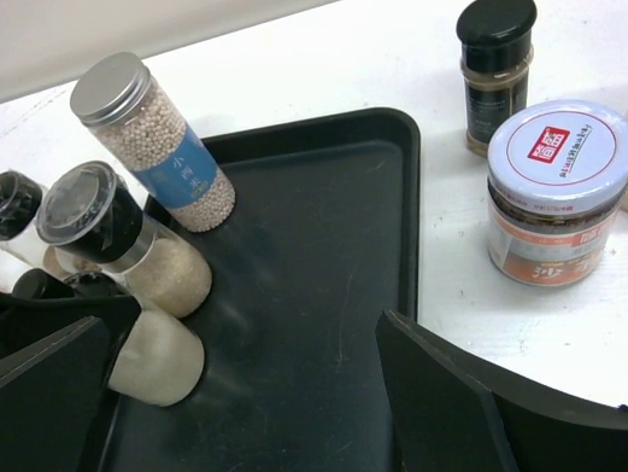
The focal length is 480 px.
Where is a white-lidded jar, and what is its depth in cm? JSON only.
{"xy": [563, 156], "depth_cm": 22.0}
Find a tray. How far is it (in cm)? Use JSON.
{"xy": [276, 458], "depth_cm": 30.2}
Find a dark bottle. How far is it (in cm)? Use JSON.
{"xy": [493, 29], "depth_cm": 26.2}
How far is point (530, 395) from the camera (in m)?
0.081
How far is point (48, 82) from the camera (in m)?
0.750
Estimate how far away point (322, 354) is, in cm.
32.2
